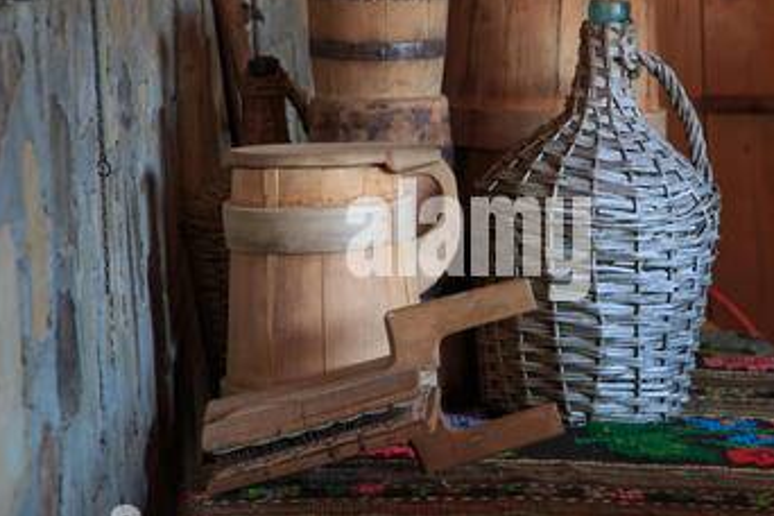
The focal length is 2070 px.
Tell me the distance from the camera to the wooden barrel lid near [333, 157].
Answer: I'd say 5.9 ft.
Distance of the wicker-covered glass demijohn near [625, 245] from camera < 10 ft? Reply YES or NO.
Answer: YES
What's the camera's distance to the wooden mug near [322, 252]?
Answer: 5.9 ft or so.
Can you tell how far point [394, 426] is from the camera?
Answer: 5.8 ft or so.
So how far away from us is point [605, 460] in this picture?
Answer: About 6.0 ft.
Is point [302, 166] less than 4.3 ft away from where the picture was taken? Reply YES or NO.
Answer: NO
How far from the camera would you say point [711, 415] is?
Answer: About 6.4 ft.
